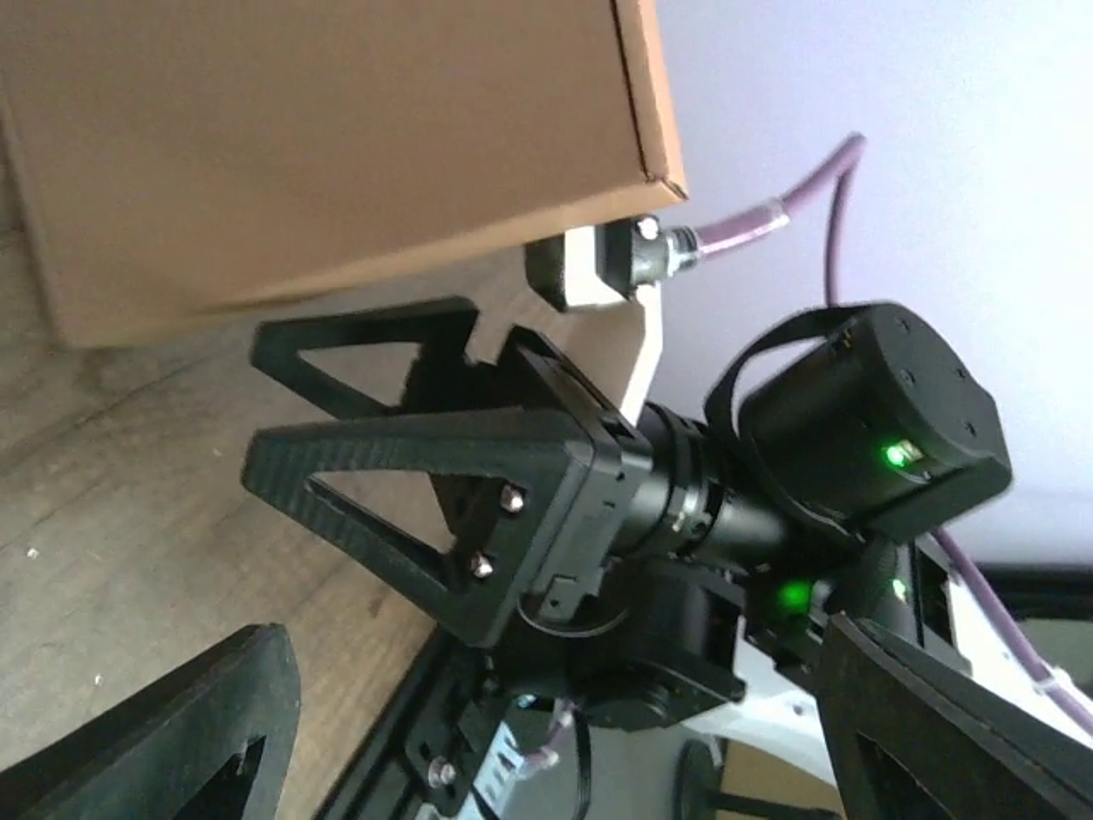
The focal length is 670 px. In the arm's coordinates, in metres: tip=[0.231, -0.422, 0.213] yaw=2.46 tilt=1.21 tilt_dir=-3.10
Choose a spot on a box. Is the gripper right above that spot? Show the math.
Box: at (222, 158)
Spot straight below the gripper: left of the picture
Error right in the picture ≈ 0.012 m
Error up in the picture ≈ 0.125 m
Picture right, in the arm's axes = (cos(yaw), sin(yaw)) = (cos(2.46), sin(2.46)) = (-0.777, 0.630)
Picture up, in the arm's axes = (-sin(yaw), cos(yaw)) = (-0.630, -0.777)
Move = error right · picture right + error up · picture up = 0.012 · (-0.777, 0.630) + 0.125 · (-0.630, -0.777) = (-0.088, -0.090) m
Goal = tip + move = (0.231, -0.422) + (-0.088, -0.090) = (0.143, -0.512) m
Distance to move = √((-0.088)² + (-0.090)²) = 0.126 m
Lined up (within 0.02 m)? 0.126 ≥ 0.02, so no
